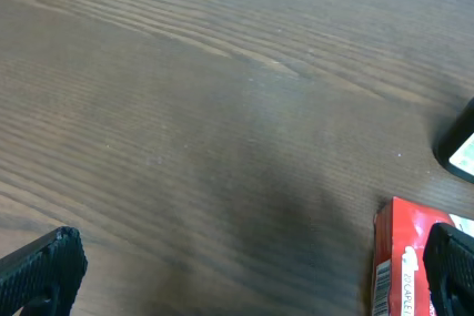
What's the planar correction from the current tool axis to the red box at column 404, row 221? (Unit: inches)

Right 4 inches; down 3 inches.

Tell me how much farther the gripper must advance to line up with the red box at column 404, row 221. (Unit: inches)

3 inches.

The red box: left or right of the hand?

Right.

